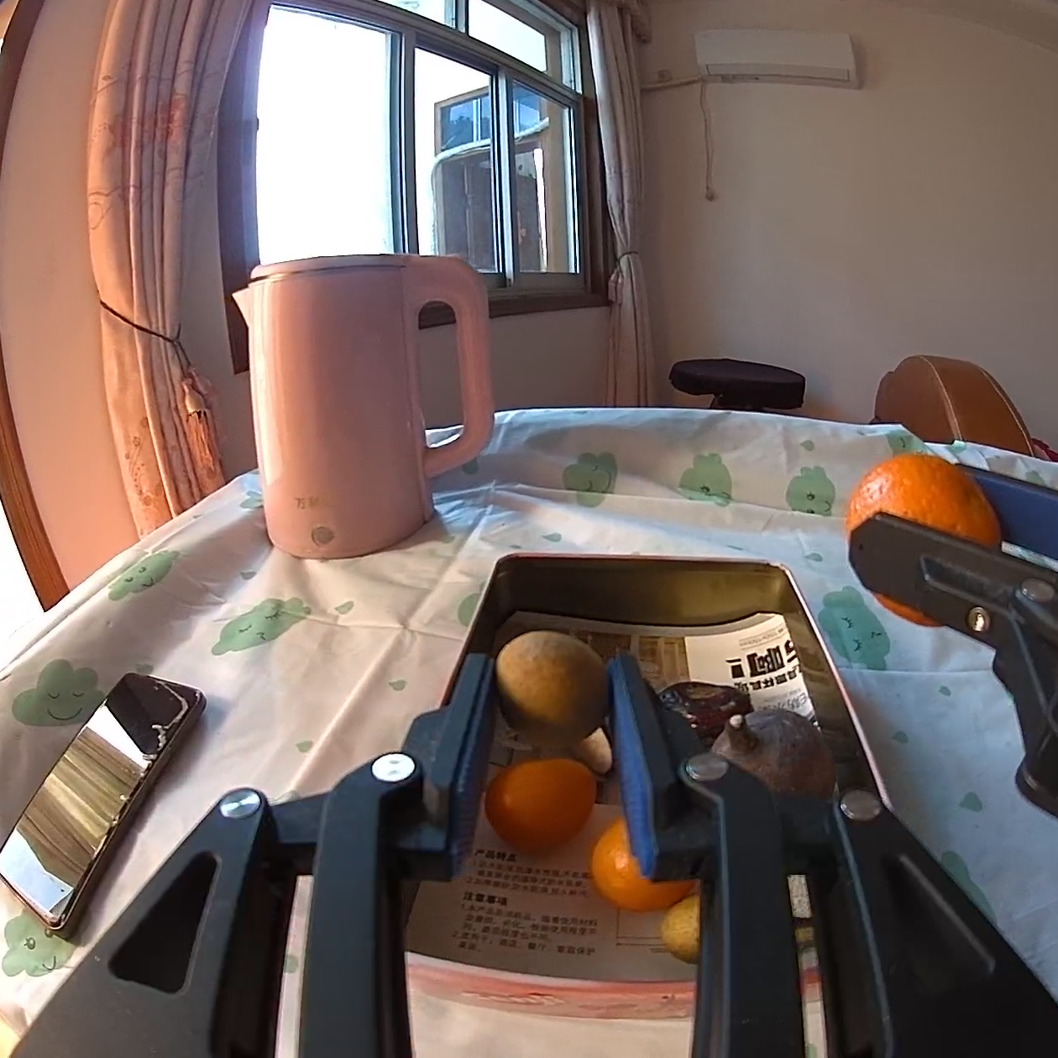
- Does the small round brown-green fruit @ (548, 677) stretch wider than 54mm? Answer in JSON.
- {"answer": false}
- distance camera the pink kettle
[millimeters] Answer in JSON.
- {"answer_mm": 332}
